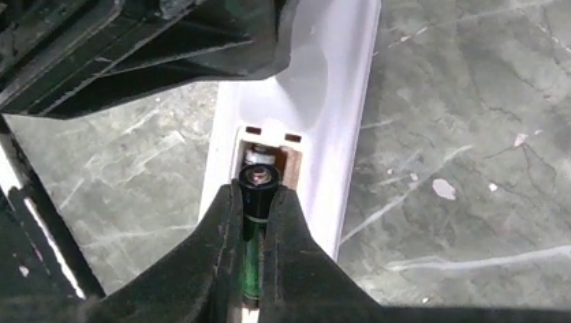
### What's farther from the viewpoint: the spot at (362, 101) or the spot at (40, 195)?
the spot at (40, 195)

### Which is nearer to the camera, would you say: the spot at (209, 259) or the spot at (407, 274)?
the spot at (209, 259)

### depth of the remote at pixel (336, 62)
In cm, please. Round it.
19 cm

